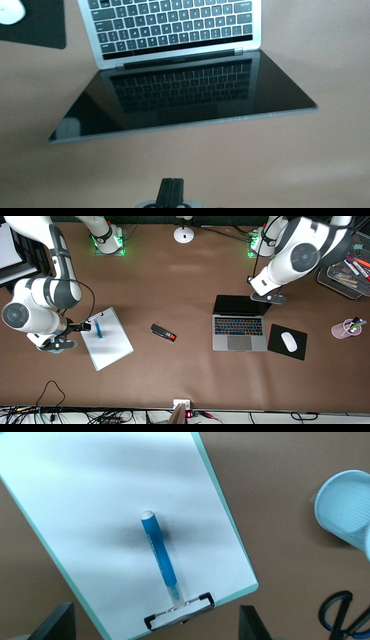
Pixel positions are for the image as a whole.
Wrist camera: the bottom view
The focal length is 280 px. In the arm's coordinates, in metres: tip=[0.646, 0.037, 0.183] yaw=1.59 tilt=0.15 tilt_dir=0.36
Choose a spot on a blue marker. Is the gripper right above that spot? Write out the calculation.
Blue marker: at (159, 557)
Going straight down, the gripper lands at: (159, 523)
Offset right in the picture ≈ -0.001 m
Offset up in the picture ≈ -0.039 m
Picture right, in the arm's axes = (cos(yaw), sin(yaw)) = (cos(1.59), sin(1.59)) = (-0.019, 1.000)
Picture up, in the arm's axes = (-sin(yaw), cos(yaw)) = (-1.000, -0.019)
Move = offset right × picture right + offset up × picture up = -0.001 × (-0.019, 1.000) + (-0.039) × (-1.000, -0.019) = (0.039, 0.000) m
New position = tip + move = (0.646, 0.037) + (0.039, 0.000) = (0.685, 0.037) m
Length of the move = √(0.039² + 0.000²) = 0.039 m
Lined up (within 0.02 m)? 0.039 ≥ 0.02, so no
